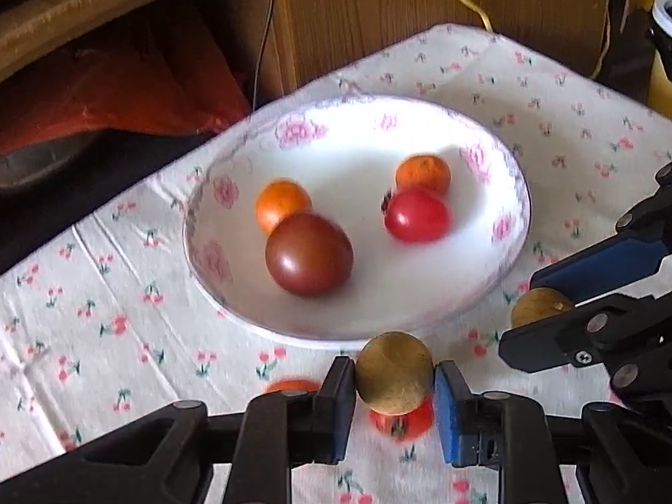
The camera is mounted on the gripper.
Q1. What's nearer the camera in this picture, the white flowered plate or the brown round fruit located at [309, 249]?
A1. The brown round fruit

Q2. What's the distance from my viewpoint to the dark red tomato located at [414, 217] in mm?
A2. About 247 mm

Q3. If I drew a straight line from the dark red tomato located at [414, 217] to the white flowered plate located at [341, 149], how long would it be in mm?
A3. About 92 mm

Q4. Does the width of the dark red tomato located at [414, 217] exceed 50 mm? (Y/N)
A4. N

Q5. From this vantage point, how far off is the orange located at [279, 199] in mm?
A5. About 251 mm

